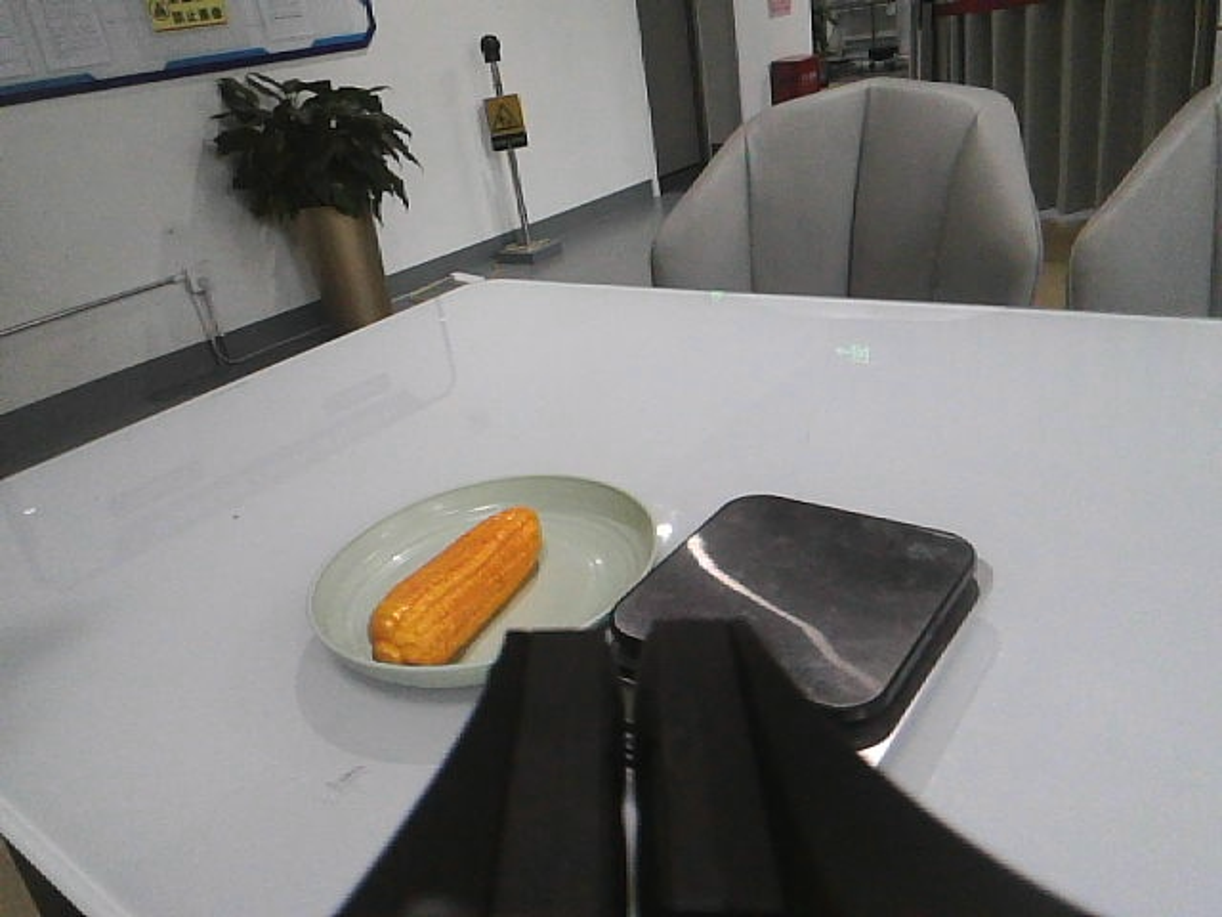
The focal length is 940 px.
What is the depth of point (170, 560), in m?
0.651
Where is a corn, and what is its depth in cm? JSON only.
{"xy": [434, 612], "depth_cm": 46.6}
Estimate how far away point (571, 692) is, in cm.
9.3
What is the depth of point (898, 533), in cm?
47.2
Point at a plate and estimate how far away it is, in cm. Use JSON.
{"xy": [596, 554], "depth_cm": 55.4}
